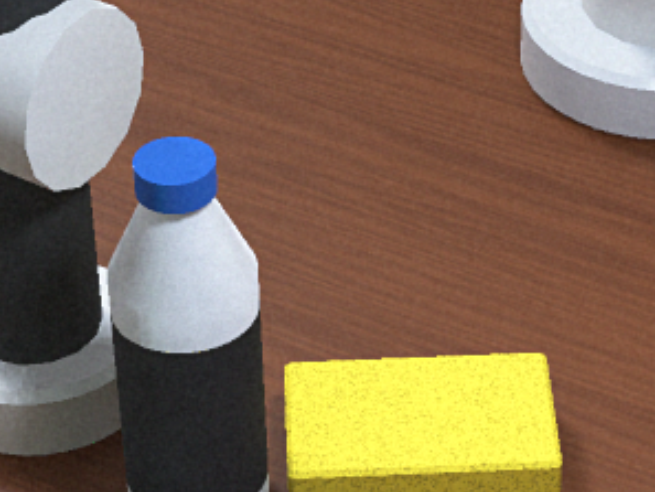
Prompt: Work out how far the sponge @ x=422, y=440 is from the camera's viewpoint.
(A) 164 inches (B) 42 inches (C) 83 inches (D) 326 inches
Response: (B)

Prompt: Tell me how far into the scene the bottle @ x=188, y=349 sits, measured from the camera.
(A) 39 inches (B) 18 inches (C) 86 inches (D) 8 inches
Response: (A)

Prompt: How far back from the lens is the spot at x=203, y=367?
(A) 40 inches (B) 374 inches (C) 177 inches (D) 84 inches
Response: (A)

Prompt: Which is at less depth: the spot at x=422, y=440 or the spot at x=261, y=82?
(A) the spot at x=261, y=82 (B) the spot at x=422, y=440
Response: (B)

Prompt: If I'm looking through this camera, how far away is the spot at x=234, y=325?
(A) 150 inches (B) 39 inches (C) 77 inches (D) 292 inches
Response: (B)

